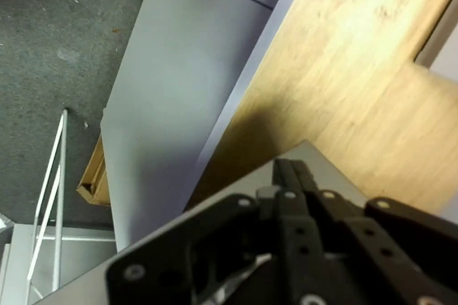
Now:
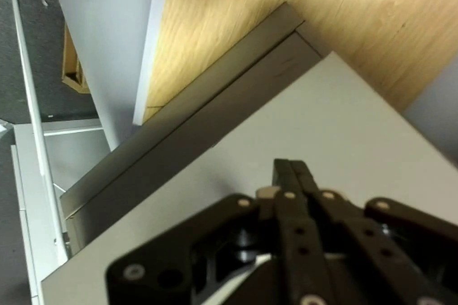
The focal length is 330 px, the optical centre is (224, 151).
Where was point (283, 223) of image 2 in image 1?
on the gripper
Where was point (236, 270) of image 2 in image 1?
on the gripper
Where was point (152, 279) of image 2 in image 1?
on the gripper
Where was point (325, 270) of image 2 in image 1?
on the gripper
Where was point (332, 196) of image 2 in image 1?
on the gripper
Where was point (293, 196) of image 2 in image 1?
on the gripper
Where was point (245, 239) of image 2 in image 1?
on the gripper
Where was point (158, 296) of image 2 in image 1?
on the gripper
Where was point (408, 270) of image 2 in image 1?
on the gripper
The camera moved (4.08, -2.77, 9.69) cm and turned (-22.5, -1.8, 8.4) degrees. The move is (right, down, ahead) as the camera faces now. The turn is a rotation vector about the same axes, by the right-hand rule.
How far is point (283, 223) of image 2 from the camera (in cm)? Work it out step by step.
Match in image 1: it moves with the camera, so can't triangulate
Depth ≈ 10.5 cm
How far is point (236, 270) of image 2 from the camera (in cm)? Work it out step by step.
Match in image 1: it moves with the camera, so can't triangulate
Depth ≈ 12.4 cm
